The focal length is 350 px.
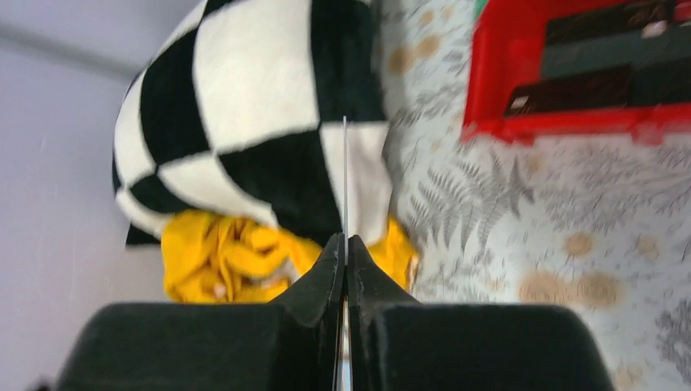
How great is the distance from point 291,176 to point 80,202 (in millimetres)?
584

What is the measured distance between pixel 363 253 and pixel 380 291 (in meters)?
0.033

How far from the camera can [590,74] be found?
0.282 meters

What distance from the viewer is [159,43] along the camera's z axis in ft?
2.344

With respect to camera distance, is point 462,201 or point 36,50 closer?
point 462,201

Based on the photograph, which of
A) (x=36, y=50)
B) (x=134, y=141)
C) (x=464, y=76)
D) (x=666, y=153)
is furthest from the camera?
(x=36, y=50)

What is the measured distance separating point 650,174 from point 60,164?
90.8cm

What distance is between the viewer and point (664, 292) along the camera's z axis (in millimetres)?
260

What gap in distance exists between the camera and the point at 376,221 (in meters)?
0.398

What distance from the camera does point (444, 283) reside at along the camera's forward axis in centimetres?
37.9

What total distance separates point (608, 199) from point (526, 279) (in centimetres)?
9.7

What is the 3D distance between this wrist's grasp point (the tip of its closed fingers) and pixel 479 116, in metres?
0.234

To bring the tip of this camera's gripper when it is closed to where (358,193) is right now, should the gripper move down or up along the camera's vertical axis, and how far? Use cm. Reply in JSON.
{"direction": "up", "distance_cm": 2.5}

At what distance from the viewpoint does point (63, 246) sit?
67.4 centimetres

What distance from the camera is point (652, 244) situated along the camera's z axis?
10.50 inches

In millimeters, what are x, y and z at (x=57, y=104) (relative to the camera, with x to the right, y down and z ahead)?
(-583, -190, 697)

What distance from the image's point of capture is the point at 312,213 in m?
0.384

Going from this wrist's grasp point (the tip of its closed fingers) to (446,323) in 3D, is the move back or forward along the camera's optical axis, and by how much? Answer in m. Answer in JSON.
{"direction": "back", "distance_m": 0.117}

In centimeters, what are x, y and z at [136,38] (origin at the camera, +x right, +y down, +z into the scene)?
(-42.3, -32.1, 69.5)

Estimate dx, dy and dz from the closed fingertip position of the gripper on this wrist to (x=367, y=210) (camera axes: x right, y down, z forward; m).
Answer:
(0.021, -0.006, 0.233)

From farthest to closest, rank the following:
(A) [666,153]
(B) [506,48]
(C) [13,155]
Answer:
(C) [13,155] > (B) [506,48] > (A) [666,153]

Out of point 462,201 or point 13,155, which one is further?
point 13,155

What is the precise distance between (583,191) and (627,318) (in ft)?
0.344

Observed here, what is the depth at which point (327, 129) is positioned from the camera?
351 mm

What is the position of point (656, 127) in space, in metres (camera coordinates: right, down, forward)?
(0.191, -0.045, 0.216)

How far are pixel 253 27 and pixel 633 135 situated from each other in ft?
1.188
